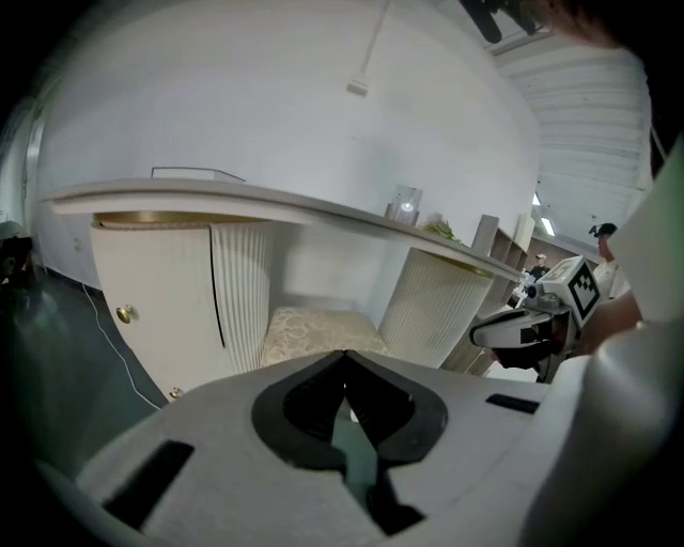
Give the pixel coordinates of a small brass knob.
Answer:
(126, 314)

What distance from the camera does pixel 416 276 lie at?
45.0 cm

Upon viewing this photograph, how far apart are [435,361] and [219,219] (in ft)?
2.137

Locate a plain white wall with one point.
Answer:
(268,97)

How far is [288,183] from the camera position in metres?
0.602

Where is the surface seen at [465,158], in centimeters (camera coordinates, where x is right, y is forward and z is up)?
(73.8, 70.7, 68.9)

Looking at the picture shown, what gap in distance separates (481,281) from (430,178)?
0.644 m

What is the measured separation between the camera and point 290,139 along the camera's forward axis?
531 millimetres

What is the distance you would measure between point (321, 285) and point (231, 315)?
567 millimetres

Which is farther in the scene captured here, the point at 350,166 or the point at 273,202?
the point at 350,166

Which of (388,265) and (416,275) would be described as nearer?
(416,275)

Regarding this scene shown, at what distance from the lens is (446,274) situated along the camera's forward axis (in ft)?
1.231

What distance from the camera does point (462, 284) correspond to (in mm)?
361

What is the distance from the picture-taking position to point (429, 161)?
2.230ft

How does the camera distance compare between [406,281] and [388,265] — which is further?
[388,265]

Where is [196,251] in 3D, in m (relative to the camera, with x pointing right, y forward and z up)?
(-0.189, 0.165, 0.028)

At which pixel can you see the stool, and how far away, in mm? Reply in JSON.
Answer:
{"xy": [316, 331], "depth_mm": 437}

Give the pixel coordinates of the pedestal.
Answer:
[159, 299]

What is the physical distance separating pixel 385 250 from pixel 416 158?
1.636 ft

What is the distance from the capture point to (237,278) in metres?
0.246

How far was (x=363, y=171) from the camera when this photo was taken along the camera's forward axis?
2.117 ft
